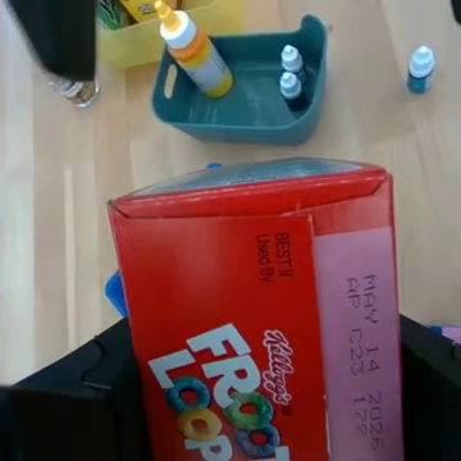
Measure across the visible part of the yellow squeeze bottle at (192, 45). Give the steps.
Real size ≈ 3.3 cm
Edge pixels: (176, 60), (205, 35)
Size in the image = √((205 - 176)² + (60 - 35)²) = 38 px
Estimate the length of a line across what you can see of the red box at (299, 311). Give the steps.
Real size ≈ 4.2 cm
Edge pixels: (130, 320), (396, 307)
Size in the image = √((396 - 130)² + (320 - 307)²) = 266 px
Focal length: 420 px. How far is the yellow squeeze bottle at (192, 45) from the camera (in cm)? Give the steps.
Depth = focal length · real size / size in the image = 420 · 3.3 / 38 = 36.5 cm
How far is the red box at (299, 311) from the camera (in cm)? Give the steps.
Depth = focal length · real size / size in the image = 420 · 4.2 / 266 = 6.6 cm
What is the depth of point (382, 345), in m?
0.065
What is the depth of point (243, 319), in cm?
6.6
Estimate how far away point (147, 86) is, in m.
0.470
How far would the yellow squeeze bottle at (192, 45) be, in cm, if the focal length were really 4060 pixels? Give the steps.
Depth = focal length · real size / size in the image = 4060 · 3.3 / 38 = 352.6 cm
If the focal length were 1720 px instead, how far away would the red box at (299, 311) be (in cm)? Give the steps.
Depth = focal length · real size / size in the image = 1720 · 4.2 / 266 = 27.2 cm
